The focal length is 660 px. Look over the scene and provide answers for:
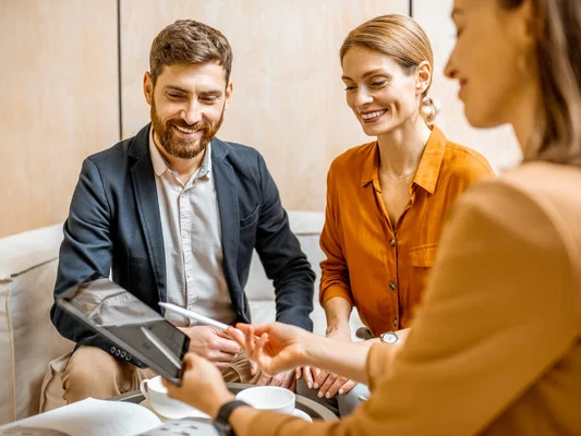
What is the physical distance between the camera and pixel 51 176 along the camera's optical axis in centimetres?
260

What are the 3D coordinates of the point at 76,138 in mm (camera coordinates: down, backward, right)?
(-308, -2577, -833)

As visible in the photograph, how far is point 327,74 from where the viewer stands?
8.51ft

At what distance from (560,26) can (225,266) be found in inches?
54.9

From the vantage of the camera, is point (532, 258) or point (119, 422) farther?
point (119, 422)

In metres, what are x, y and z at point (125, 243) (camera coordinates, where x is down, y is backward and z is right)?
(0.07, -1.85, -0.46)

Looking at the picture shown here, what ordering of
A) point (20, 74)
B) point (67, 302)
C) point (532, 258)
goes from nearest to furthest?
point (532, 258) < point (67, 302) < point (20, 74)

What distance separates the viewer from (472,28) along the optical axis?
2.45 feet

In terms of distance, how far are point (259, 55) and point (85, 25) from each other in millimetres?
676

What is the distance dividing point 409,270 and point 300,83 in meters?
1.13

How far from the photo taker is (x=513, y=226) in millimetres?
604

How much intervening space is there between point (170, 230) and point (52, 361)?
488mm

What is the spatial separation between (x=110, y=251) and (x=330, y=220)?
0.63 m

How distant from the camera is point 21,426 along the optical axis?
1114 millimetres

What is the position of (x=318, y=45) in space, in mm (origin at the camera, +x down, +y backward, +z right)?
(-670, -2578, 110)

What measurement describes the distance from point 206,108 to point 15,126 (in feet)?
3.52

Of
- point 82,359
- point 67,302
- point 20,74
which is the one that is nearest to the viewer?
point 67,302

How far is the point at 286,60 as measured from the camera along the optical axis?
258 centimetres

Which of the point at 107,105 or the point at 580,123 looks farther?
the point at 107,105

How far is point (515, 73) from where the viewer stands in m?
0.72

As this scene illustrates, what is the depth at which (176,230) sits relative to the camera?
6.29 ft

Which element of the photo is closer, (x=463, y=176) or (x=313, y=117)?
(x=463, y=176)

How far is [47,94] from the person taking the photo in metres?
2.56
